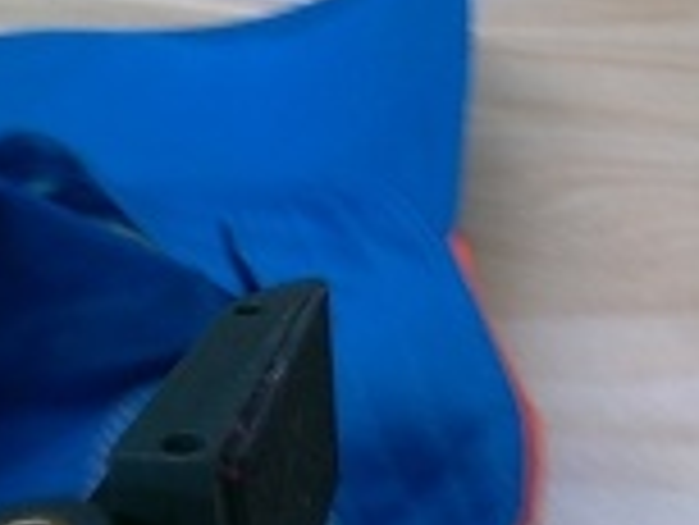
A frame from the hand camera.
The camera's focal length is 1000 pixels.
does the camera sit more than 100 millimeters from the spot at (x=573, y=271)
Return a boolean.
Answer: True
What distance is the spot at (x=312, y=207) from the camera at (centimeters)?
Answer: 22.1 centimeters.
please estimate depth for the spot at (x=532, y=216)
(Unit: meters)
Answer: 0.223 meters.
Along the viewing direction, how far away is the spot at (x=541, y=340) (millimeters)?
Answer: 200 millimeters.
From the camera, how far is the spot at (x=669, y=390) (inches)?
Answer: 7.3 inches.
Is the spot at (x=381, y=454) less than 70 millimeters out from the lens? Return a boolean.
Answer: False
